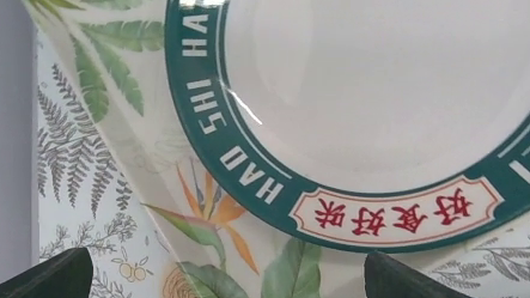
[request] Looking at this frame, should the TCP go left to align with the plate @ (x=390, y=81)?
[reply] Nope
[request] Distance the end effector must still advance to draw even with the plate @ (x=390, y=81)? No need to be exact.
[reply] Approximately 10 centimeters
